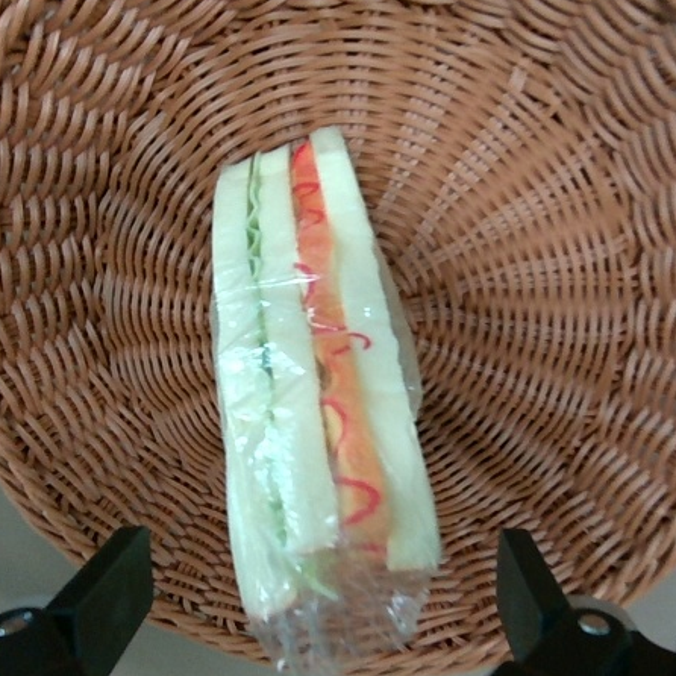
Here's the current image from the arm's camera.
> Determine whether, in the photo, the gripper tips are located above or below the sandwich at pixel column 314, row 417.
below
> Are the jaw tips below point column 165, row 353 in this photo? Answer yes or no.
yes
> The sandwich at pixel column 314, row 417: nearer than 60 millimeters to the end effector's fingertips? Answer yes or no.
yes
